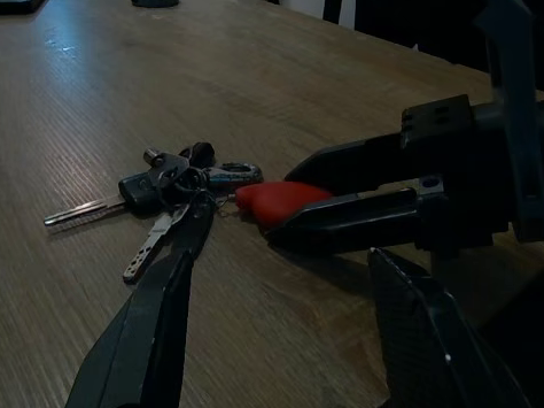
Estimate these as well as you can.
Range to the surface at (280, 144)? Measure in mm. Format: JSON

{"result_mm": 322}

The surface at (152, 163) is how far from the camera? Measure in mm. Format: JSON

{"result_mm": 275}

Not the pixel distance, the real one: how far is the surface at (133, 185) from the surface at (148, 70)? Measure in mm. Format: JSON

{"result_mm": 207}

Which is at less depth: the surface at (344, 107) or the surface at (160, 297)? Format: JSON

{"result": "surface at (160, 297)"}

